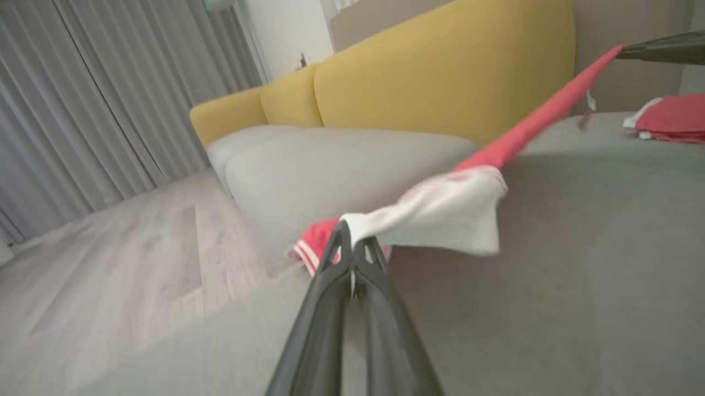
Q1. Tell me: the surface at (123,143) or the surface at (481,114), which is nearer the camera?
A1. The surface at (481,114) is in front.

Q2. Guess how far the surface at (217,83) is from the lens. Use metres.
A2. 2.98 m, roughly.

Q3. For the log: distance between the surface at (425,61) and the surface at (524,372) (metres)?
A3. Estimated: 0.83 m.

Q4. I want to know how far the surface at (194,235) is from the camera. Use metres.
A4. Estimated at 1.47 m.

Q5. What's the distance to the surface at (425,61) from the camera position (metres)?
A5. Its depth is about 0.78 m.

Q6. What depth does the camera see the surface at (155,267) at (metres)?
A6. About 1.26 m.

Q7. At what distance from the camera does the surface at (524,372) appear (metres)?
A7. Roughly 0.16 m.

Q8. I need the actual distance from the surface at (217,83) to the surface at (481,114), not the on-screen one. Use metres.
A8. Around 3.17 m, point to point.

